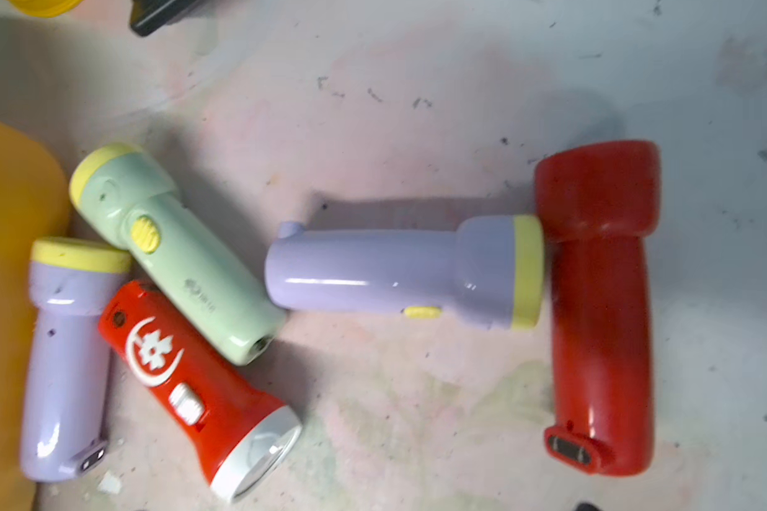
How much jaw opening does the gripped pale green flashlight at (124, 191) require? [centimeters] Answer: 3.5 cm
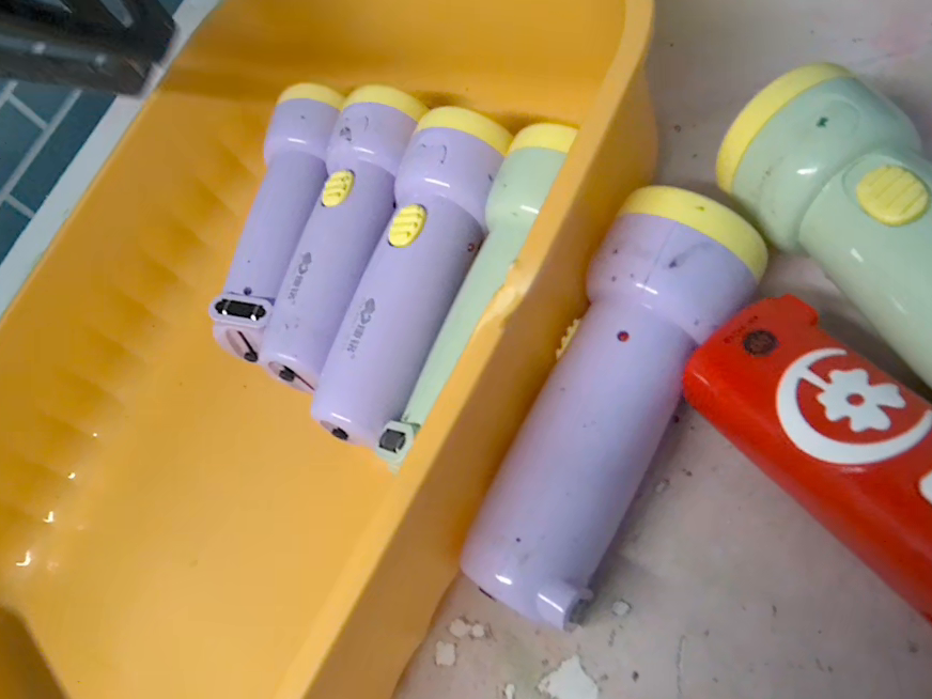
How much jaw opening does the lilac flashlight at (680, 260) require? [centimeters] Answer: 3.5 cm
